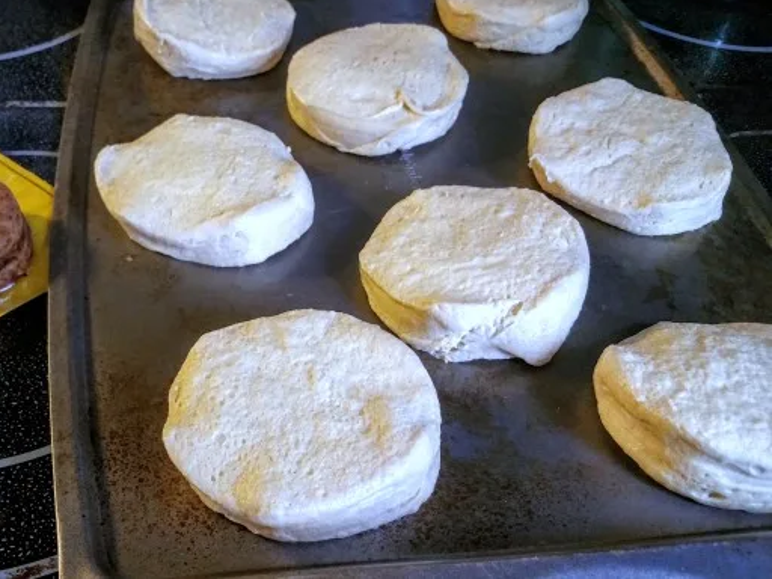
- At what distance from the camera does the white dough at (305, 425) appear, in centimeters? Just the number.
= 36.8
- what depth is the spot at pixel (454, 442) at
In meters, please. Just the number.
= 0.384
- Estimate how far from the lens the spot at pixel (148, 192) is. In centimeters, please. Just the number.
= 43.2
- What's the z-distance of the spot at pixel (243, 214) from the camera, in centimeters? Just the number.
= 41.8
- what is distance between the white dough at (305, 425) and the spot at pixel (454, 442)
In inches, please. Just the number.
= 1.9
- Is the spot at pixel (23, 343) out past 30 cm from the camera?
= Yes.
